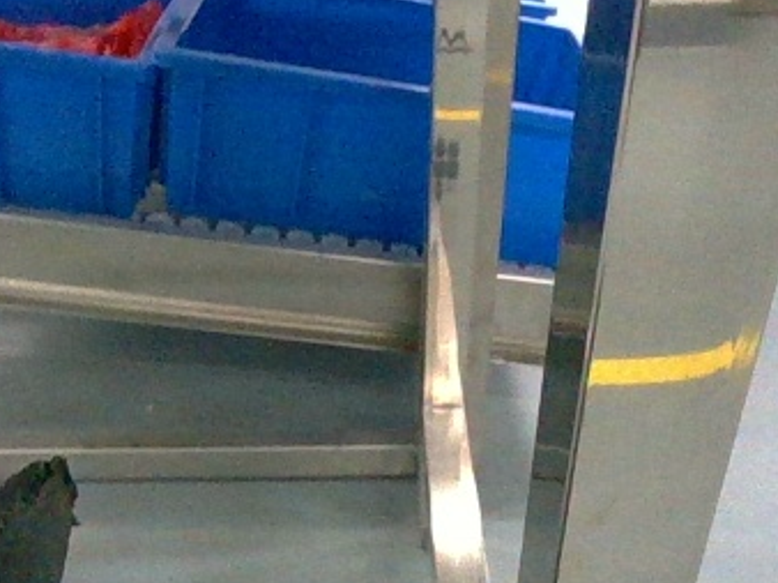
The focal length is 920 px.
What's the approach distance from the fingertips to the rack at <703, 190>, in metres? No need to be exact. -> 0.09 metres
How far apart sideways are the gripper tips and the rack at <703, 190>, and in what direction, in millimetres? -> Right 57 millimetres
